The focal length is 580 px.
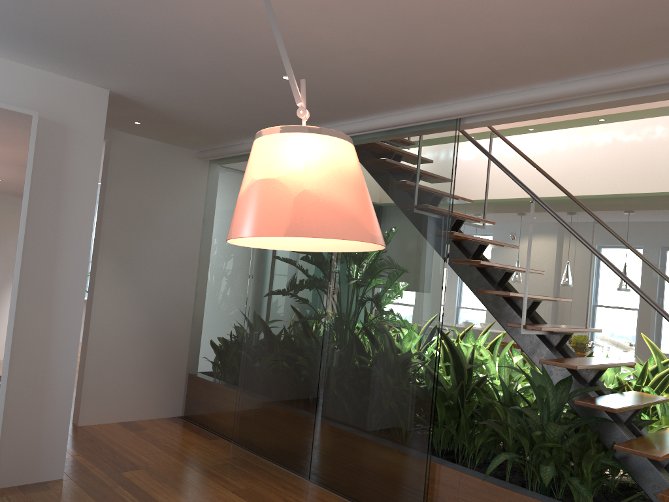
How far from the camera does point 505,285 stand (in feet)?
12.0

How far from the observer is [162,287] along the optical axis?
4956 millimetres

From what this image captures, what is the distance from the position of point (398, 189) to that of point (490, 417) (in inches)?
55.8

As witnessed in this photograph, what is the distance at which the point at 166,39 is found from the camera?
266 centimetres

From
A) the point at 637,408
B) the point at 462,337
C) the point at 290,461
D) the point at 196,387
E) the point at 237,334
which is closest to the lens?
the point at 637,408

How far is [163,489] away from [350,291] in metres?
1.62

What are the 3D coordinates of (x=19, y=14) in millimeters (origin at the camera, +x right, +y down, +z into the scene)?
(-1378, -1037, 2537)

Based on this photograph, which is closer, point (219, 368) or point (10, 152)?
point (10, 152)

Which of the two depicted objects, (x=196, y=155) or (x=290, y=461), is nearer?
(x=290, y=461)

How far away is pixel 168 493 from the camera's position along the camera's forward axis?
3.37 metres

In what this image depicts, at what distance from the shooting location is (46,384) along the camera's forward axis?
3.35 metres

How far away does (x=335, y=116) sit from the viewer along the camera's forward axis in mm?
3647

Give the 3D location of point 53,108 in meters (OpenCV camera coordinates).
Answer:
(-1.62, -0.82, 3.33)

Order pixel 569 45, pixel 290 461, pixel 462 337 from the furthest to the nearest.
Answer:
pixel 462 337 → pixel 290 461 → pixel 569 45

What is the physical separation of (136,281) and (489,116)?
3137mm

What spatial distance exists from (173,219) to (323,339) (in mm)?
1955

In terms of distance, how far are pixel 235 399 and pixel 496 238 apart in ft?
9.79

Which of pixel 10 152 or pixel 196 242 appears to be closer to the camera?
pixel 10 152

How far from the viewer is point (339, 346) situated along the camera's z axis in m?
3.72

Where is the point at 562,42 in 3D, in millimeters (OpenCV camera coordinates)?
(904, -826, 2301)

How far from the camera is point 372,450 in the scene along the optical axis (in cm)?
343

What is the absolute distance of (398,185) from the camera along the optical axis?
350 cm

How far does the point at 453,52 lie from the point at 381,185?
1209 millimetres
